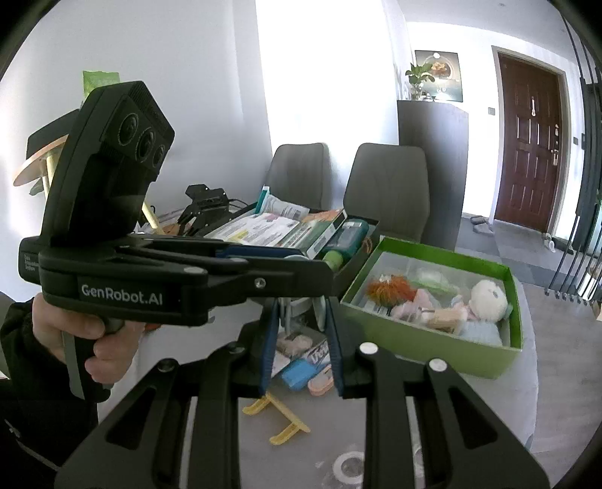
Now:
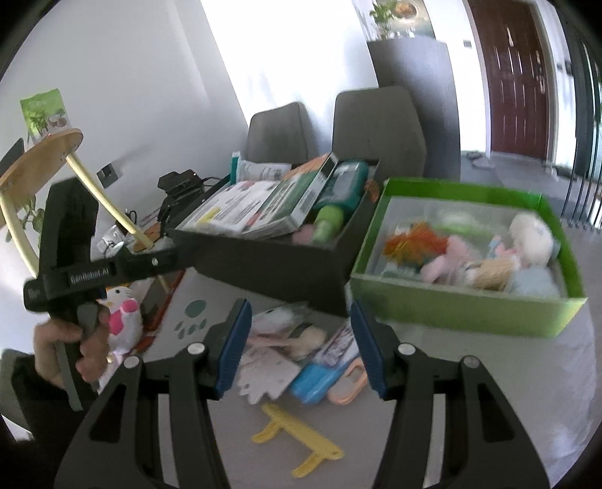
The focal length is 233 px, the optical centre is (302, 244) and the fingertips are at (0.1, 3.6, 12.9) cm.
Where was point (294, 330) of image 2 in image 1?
[290, 334]
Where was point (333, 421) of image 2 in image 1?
[309, 405]
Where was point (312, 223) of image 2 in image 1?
[320, 260]
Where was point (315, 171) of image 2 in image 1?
[329, 221]
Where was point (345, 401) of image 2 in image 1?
[318, 391]
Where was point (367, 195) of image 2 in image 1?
[363, 247]
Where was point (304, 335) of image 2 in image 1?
[296, 339]
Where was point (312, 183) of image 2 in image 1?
[325, 231]
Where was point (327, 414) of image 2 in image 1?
[306, 399]
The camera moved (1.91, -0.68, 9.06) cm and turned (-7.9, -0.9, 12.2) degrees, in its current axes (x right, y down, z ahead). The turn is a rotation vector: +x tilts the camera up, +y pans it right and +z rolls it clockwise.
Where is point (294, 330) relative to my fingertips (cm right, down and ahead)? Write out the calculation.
Match in image 1: (290, 334)
Lens distortion: too large to triangulate
Depth by eye: about 23.3 cm
Right of the camera: about -0.8 cm
Down from the camera: about 9.0 cm
Offset = (right, down, depth) - fingertips = (-0.8, 9.0, 23.3) - (0.1, 3.6, 12.9) = (-0.9, 5.4, 10.4) cm
Between the fingers? no
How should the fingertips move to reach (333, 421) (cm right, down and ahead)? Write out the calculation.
Match in image 1: (309, 405)
Lens distortion: too large to triangulate
Depth by eye: about 17.3 cm
Right of the camera: about 3.0 cm
Down from the camera: about 16.9 cm
Offset = (right, down, depth) - fingertips = (3.0, 16.9, 17.3) - (0.1, 3.6, 12.9) = (2.9, 13.3, 4.4) cm
Between the fingers? no
